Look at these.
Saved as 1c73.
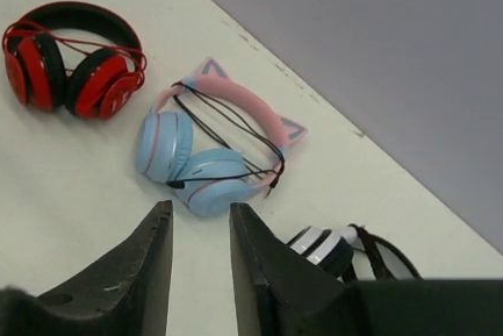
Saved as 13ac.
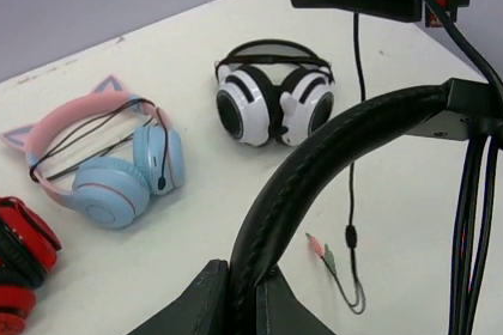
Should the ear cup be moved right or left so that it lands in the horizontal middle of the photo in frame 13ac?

Right

